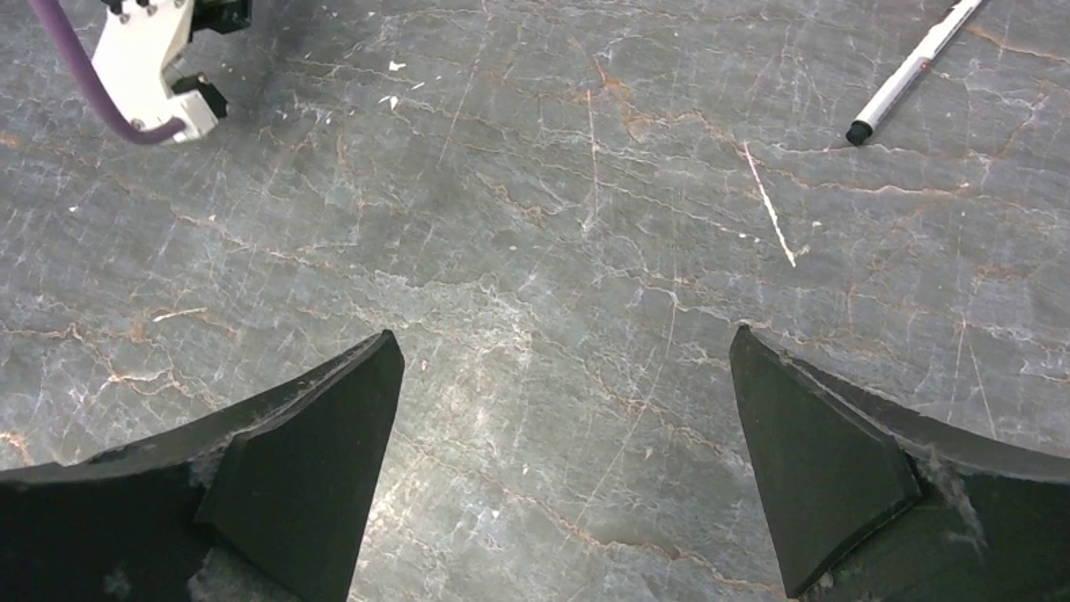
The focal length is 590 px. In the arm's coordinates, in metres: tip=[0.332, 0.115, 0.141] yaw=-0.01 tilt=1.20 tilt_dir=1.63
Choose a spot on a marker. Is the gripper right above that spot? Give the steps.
Marker: pixel (927, 52)
Spot straight below the gripper: (616, 399)
Gap right in the image ~ 0.157 m
Gap up in the image ~ 0.162 m
Image right, in the arm's axes = (cos(yaw), sin(yaw)) = (cos(-0.01), sin(-0.01)) = (1.000, -0.010)
Image up, in the arm's axes = (-sin(yaw), cos(yaw)) = (0.010, 1.000)
Move = gap right * image right + gap up * image up = 0.157 * (1.000, -0.010) + 0.162 * (0.010, 1.000) = (0.159, 0.160) m
Goal = tip + move = (0.332, 0.115) + (0.159, 0.160) = (0.491, 0.275) m
Length of the move = sqrt(0.159**2 + 0.160**2) = 0.226 m
Lined up (within 0.02 m)? 0.226 >= 0.02, so no
